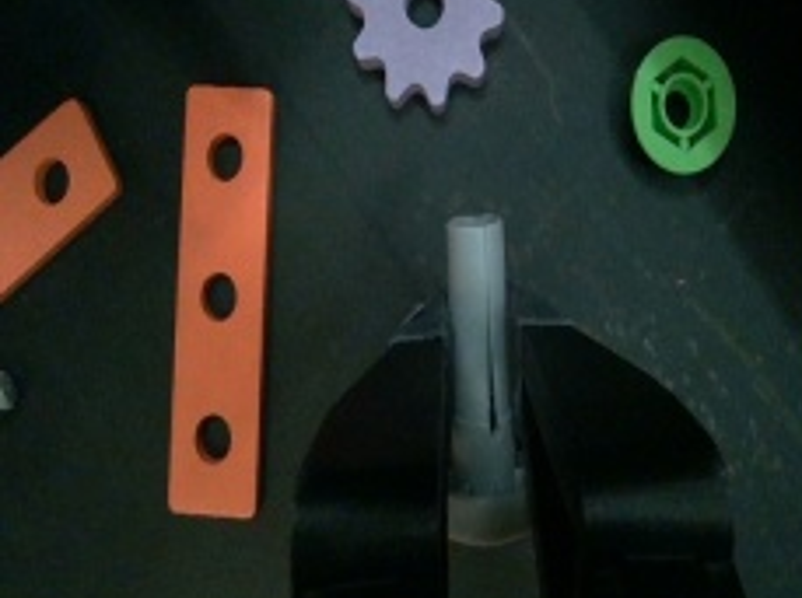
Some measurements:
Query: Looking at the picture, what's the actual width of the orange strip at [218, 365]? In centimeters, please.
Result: 3.0
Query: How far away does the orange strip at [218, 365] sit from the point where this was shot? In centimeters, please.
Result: 18.8
